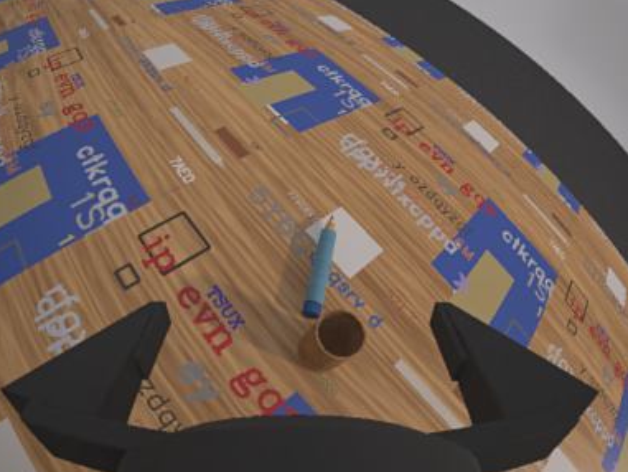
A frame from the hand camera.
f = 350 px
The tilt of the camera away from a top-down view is 36°.
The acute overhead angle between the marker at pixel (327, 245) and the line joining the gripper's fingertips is 77°.
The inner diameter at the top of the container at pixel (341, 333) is 3 cm.
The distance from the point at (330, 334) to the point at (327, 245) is 7 cm.
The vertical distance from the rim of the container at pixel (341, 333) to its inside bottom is 4 cm.
